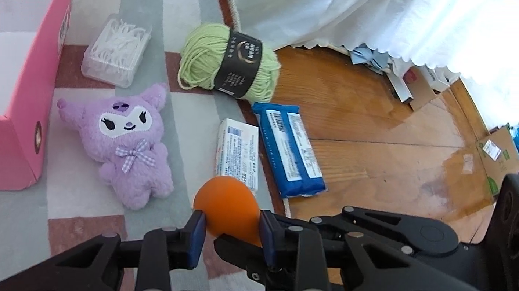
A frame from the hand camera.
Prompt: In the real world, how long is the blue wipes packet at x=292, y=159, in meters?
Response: Around 0.122 m

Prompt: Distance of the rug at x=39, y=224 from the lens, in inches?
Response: Around 7.1 in

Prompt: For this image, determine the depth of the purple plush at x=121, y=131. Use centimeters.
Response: Around 21.4 cm

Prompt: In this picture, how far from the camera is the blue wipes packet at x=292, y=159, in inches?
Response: Around 12.6 in

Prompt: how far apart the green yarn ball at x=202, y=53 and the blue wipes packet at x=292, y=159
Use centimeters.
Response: Around 15.9 cm

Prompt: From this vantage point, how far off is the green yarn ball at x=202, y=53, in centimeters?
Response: Around 27.9 cm

